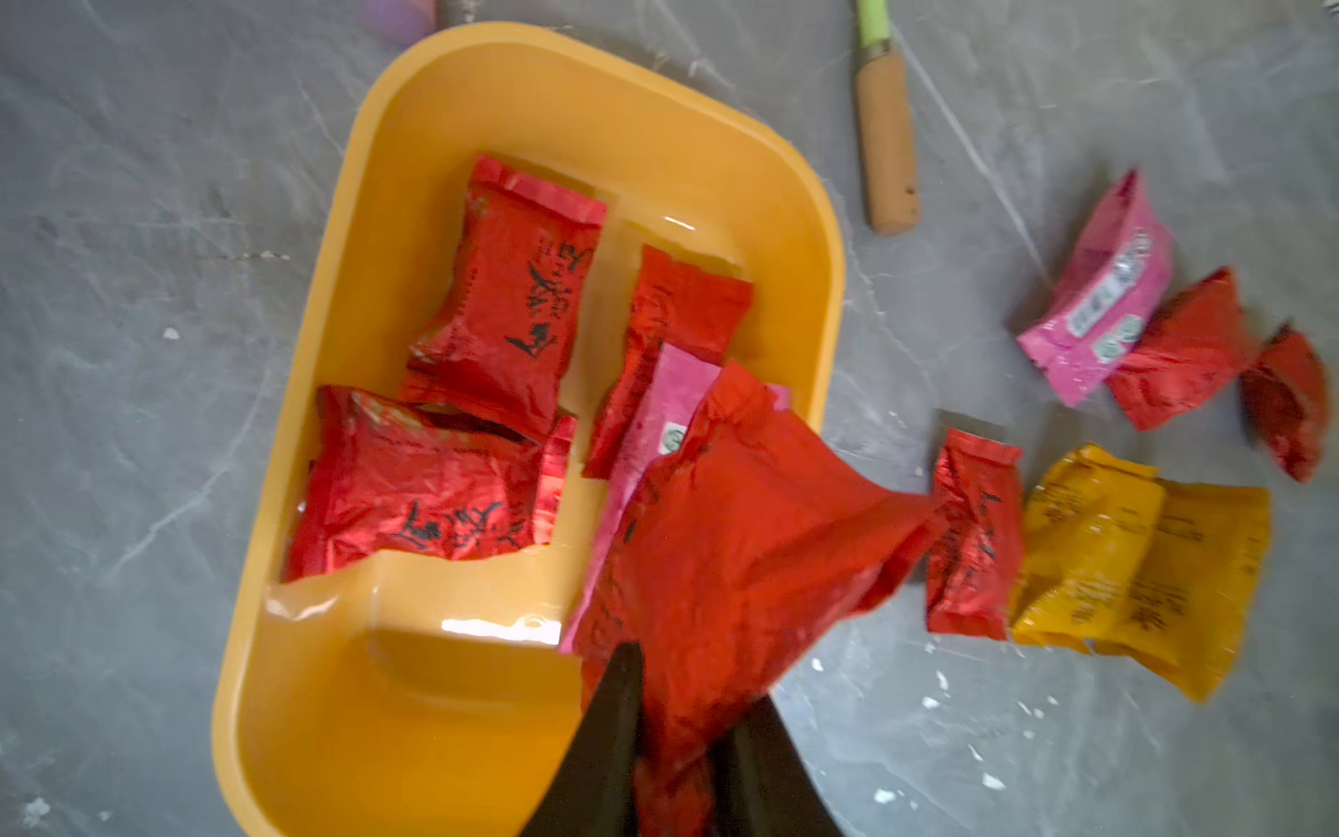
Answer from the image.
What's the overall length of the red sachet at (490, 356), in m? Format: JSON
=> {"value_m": 0.093}
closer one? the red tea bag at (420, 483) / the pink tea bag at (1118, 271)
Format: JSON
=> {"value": "red tea bag"}
